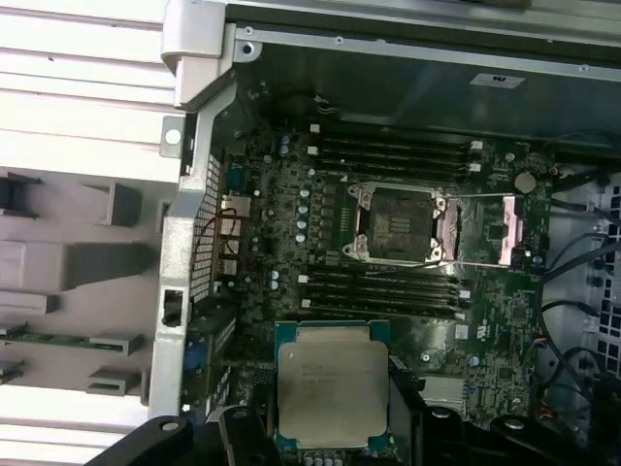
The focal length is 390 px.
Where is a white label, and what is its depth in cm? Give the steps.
Location: (481, 80)
Opposite edges: (475, 78), (519, 83)
Span in pixels = sqrt((519 - 475)^2 + (83 - 78)^2) = 44 px
Actual span: about 3.0 cm
Depth = focal length * actual span / span in pixels = 390 * 3.0 / 44 = 26.6 cm
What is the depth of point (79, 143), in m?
0.370
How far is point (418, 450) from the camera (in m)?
0.098
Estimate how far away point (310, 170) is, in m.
0.355
